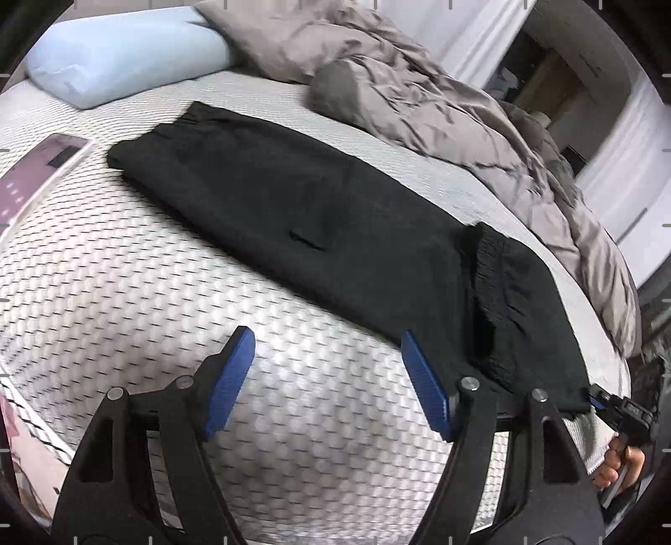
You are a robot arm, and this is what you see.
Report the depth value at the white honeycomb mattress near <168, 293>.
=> 138 millimeters
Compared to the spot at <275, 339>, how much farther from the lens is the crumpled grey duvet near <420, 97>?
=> 414 millimeters
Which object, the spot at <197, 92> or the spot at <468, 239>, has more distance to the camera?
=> the spot at <197, 92>
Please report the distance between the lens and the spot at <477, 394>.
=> 62 millimeters
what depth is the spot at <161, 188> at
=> 164 millimeters
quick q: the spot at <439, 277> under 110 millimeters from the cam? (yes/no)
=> no
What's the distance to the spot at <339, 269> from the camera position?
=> 193 millimeters
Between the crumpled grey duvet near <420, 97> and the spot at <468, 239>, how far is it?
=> 513 millimeters
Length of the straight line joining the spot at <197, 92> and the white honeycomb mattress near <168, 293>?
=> 428 millimeters
